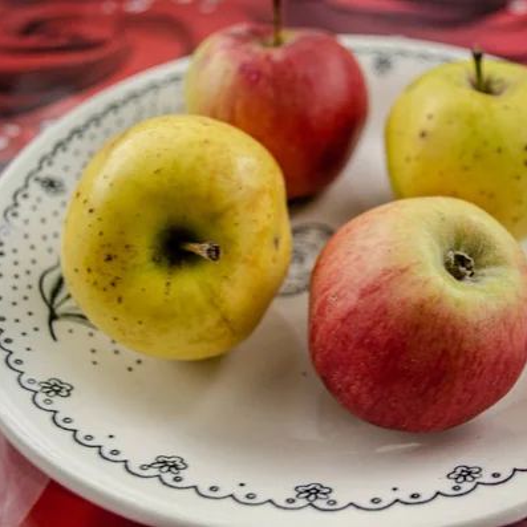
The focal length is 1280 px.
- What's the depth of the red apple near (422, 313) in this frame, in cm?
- Its depth is about 33.7 cm.
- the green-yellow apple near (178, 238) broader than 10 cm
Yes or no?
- no
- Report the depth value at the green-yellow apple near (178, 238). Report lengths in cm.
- Its depth is about 35.5 cm.
